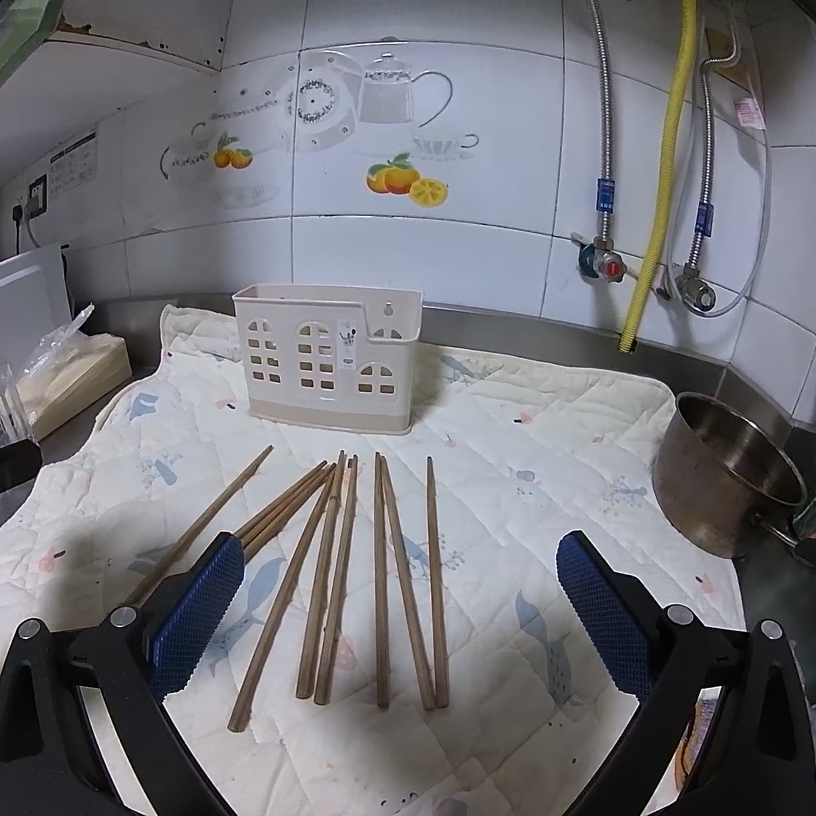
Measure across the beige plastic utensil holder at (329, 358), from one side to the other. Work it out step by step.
Physical span ≈ 15.3 cm
Opposite edges: (318, 425), (329, 286)
Span in pixels = √((329 - 318)² + (425 - 286)²) = 139 px
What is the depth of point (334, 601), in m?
0.233
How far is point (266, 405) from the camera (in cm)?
42.2
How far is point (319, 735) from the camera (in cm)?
15.8
